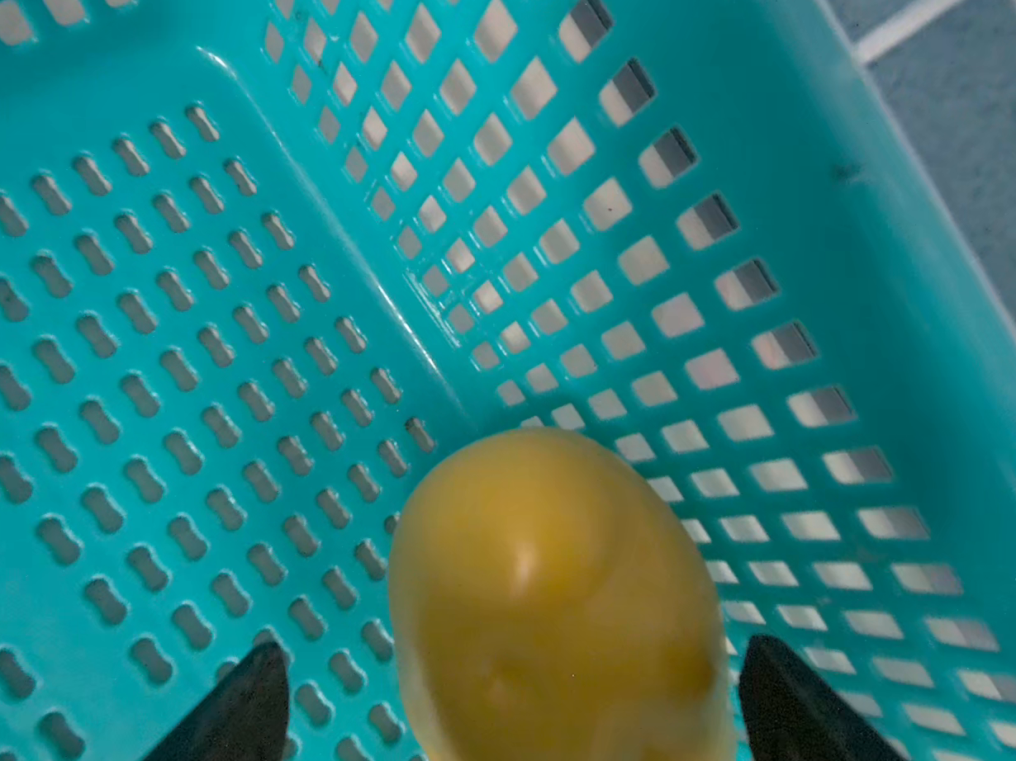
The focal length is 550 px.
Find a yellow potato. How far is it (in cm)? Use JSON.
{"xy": [557, 616], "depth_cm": 8.9}
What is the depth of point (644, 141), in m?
0.08
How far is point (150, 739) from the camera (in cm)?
11.7
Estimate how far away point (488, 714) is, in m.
0.09
